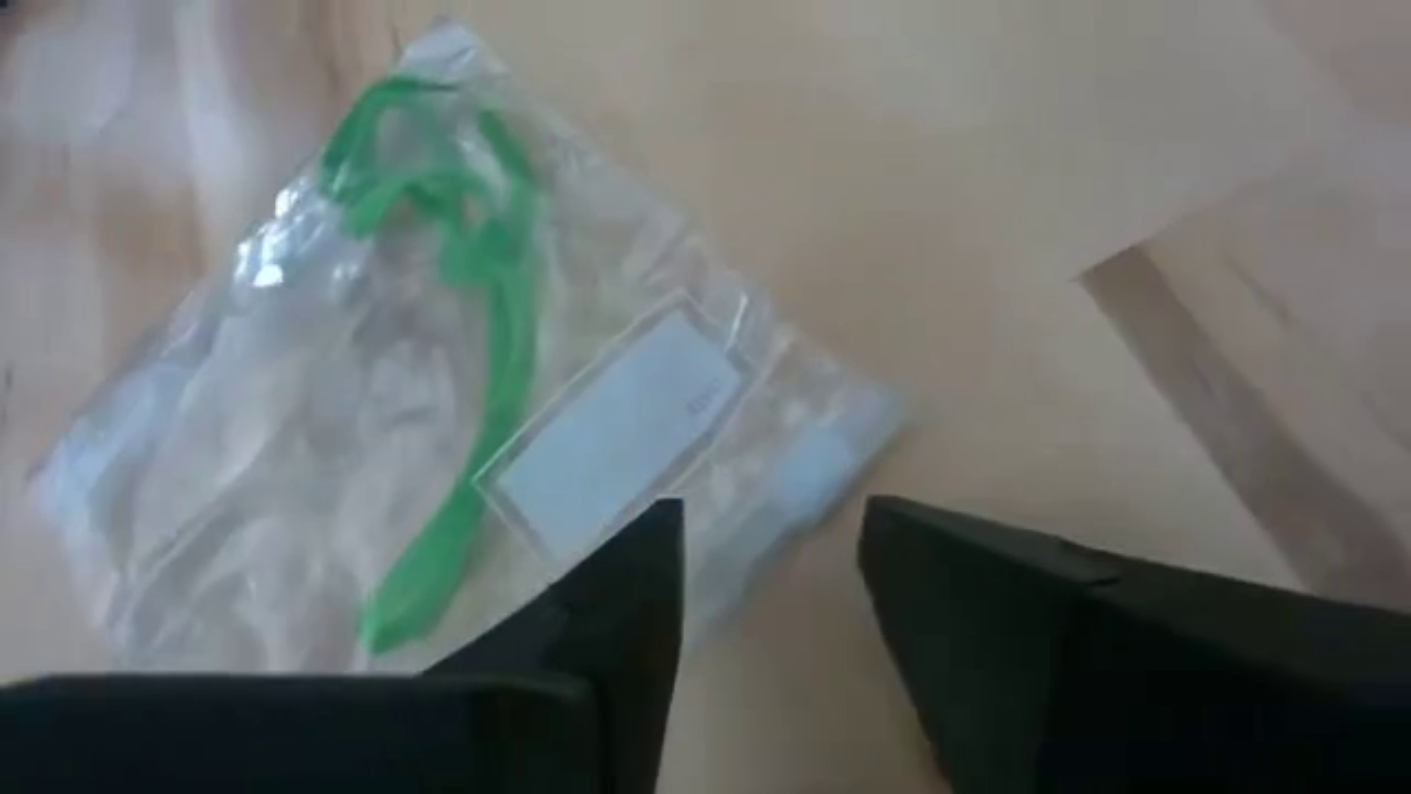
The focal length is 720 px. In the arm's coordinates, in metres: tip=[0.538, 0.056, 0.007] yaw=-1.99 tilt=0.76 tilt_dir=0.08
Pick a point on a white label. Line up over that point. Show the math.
White label: at (620, 437)
Where the gripper would land: (790, 527)
Offset right in the image ~ -0.031 m
Offset up in the image ~ 0.018 m
Image right, in the arm's axes = (cos(yaw), sin(yaw)) = (cos(-1.99), sin(-1.99)) = (-0.407, -0.913)
Image up, in the arm's axes = (-sin(yaw), cos(yaw)) = (0.913, -0.407)
Move = offset right * image right + offset up * image up = -0.031 * (-0.407, -0.913) + 0.018 * (0.913, -0.407) = (0.029, 0.021) m
Goal = tip + move = (0.538, 0.056) + (0.029, 0.021) = (0.567, 0.077) m
Length of the move = sqrt(0.029**2 + 0.021**2) = 0.036 m
Lined up already (within 0.02 m)? 0.036 >= 0.02, so no
